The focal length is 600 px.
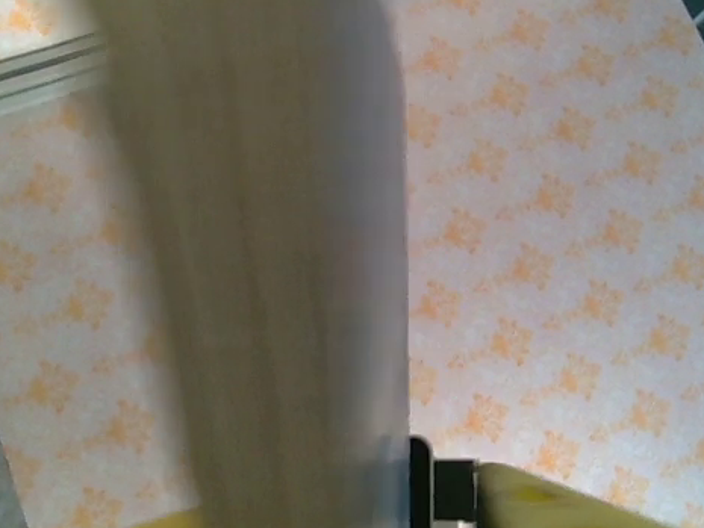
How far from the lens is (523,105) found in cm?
73.4

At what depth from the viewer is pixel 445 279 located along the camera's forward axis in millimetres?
696

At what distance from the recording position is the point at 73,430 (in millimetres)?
648

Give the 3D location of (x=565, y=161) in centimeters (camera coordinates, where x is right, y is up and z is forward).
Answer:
(26.5, 12.8, 72.5)

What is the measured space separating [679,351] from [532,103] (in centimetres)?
35.4

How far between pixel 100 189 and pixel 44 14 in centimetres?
18.7

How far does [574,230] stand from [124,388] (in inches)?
21.62

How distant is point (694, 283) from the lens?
0.71 metres

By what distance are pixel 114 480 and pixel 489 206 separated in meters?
0.52

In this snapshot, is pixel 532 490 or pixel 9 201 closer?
pixel 532 490

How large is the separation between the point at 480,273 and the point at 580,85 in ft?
0.91

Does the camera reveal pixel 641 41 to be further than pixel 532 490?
Yes

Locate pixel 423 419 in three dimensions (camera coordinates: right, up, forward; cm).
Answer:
(8.1, -17.8, 67.0)

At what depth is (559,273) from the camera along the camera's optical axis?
70.4 centimetres

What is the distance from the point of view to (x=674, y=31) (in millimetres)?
757

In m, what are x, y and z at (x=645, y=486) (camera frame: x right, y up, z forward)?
(0.345, -0.262, 0.670)

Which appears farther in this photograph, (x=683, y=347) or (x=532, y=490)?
(x=683, y=347)

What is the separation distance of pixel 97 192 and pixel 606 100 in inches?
24.65

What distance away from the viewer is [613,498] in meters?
0.67

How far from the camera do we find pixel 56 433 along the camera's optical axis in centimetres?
64.7

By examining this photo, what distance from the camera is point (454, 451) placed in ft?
2.18
